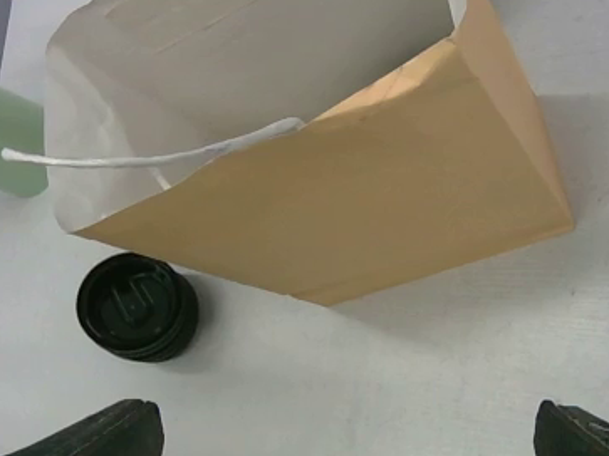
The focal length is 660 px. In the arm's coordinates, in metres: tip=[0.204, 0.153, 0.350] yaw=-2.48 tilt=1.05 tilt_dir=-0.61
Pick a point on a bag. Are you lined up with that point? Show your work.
Bag: at (312, 47)
Where the gripper would land, going straight down: (570, 376)
Offset right in the image ≈ -0.119 m
Offset up in the image ≈ 0.195 m
Image right, in the arm's axes = (cos(yaw), sin(yaw)) = (cos(-2.48), sin(-2.48)) = (-0.789, -0.614)
Image up, in the arm's axes = (-sin(yaw), cos(yaw)) = (0.614, -0.789)
Move = offset right · image right + offset up · image up = -0.119 · (-0.789, -0.614) + 0.195 · (0.614, -0.789) = (0.214, -0.081) m
Target = tip + move = (0.204, 0.153) + (0.214, -0.081) = (0.418, 0.072) m
Length of the move = √(0.214² + (-0.081)²) = 0.229 m
Lined up (within 0.02 m)? 0.229 ≥ 0.02, so no
